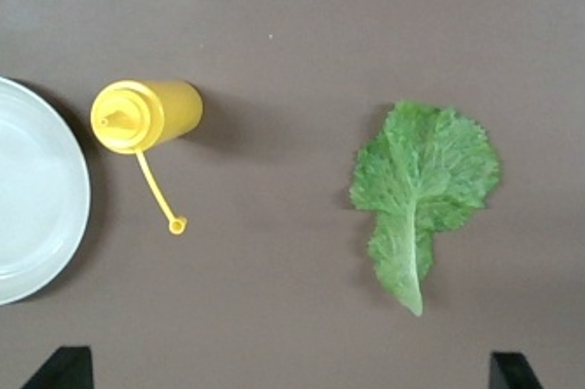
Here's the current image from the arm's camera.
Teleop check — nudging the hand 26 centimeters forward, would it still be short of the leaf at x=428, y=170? Yep
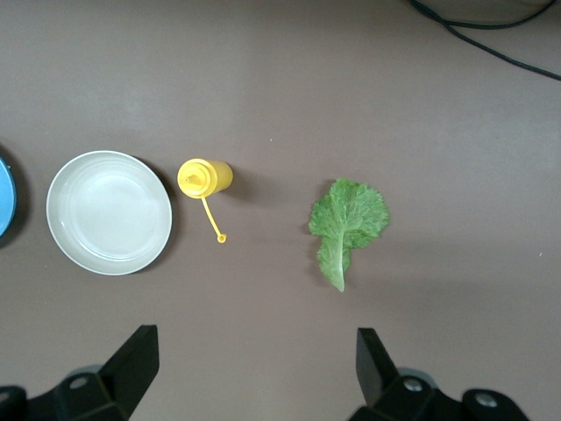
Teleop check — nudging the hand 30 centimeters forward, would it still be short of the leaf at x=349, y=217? Yep
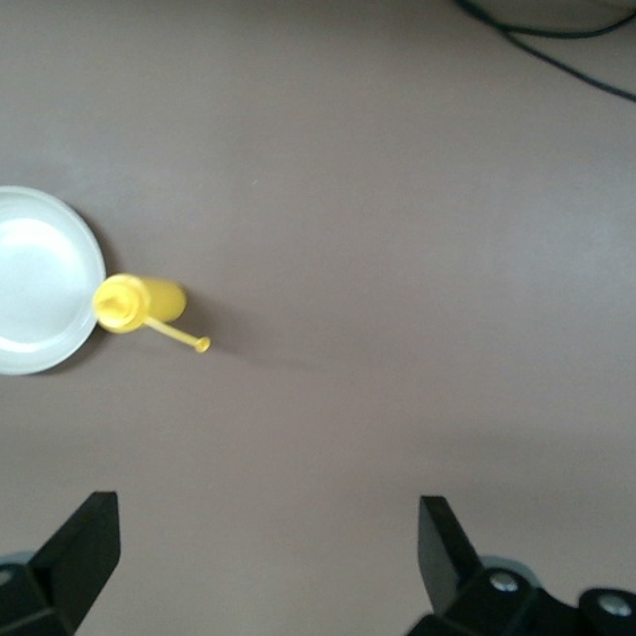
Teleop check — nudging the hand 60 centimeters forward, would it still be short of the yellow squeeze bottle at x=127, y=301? Nope
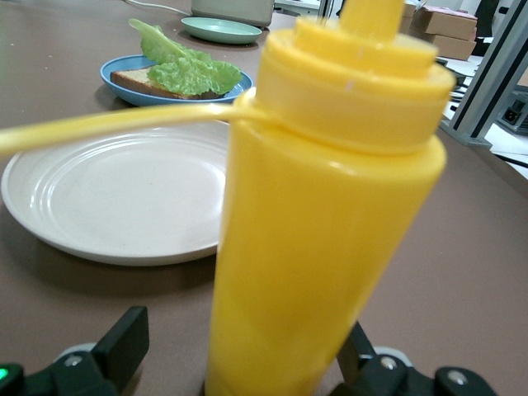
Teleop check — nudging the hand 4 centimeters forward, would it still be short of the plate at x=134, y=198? Yep
